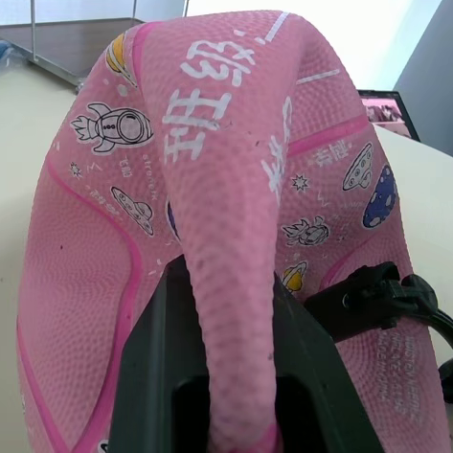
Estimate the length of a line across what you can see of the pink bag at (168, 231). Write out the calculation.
Physical size ≈ 13.6 cm
Edges: (30, 231), (402, 231)
Size in the image = 402 - 30 = 372 px
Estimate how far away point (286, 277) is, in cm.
12.4
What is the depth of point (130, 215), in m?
0.123
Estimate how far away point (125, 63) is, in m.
0.091
